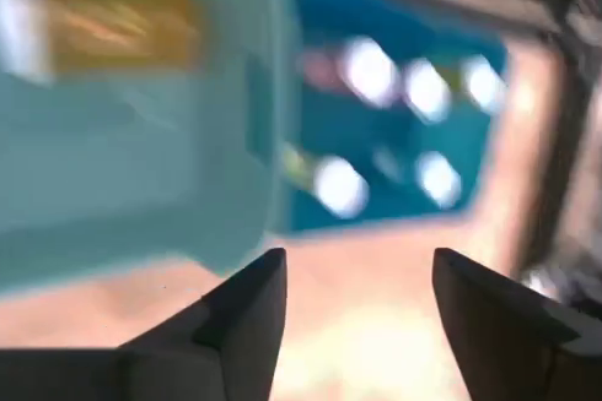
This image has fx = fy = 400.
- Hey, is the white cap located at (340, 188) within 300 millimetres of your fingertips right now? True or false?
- True.
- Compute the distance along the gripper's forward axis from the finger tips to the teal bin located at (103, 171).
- Approximately 9.9 centimetres.
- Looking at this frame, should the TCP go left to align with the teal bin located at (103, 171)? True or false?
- True.
